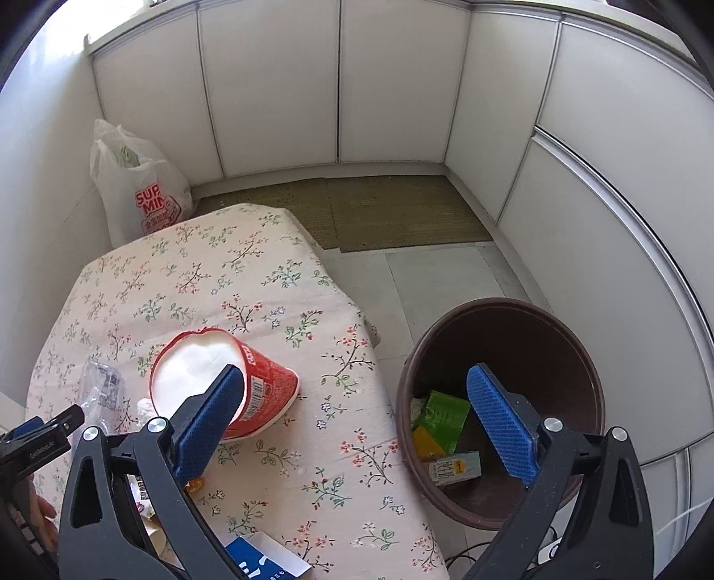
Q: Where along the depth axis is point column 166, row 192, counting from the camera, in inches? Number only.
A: 25.7
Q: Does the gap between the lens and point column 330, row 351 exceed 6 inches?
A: Yes.
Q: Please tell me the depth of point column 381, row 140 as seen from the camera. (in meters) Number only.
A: 0.837
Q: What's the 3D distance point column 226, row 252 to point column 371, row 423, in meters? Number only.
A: 0.302
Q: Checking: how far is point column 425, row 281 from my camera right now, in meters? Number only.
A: 0.683
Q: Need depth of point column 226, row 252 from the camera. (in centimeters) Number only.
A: 36.8
